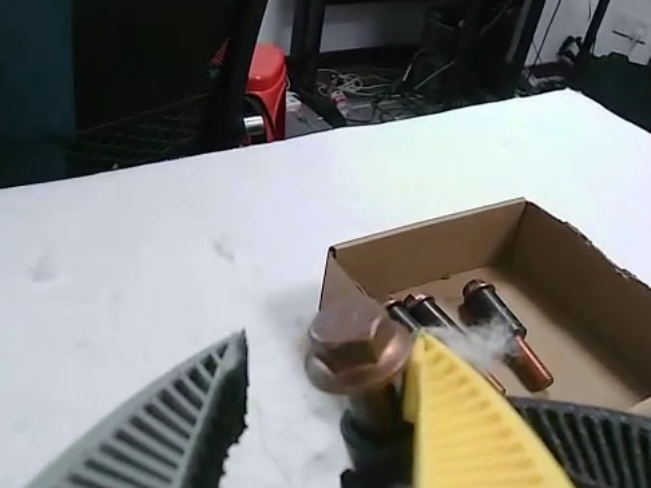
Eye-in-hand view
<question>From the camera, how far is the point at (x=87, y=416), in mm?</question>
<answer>289 mm</answer>
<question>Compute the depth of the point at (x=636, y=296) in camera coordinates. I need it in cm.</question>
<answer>35.5 cm</answer>
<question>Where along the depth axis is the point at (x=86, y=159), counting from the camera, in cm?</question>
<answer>67.5 cm</answer>
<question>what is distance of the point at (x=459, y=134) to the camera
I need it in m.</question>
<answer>0.587 m</answer>
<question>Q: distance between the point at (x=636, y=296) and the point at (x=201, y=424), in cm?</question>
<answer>32.3 cm</answer>
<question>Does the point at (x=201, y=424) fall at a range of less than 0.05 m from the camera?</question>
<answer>No</answer>
